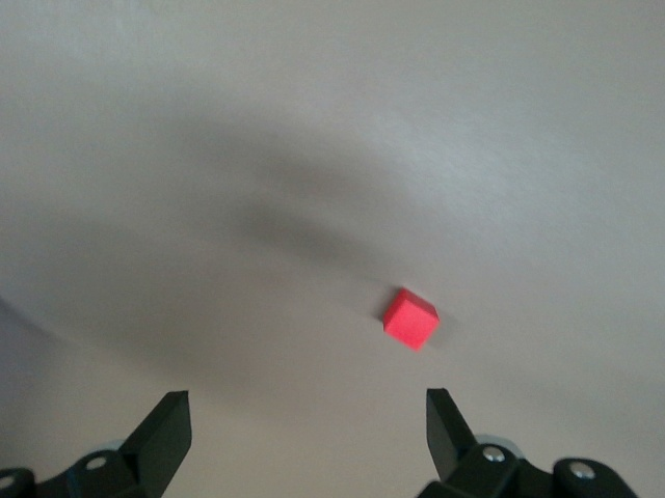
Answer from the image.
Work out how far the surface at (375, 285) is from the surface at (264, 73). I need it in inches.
8.3 inches
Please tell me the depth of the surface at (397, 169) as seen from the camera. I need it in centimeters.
34.8 centimeters
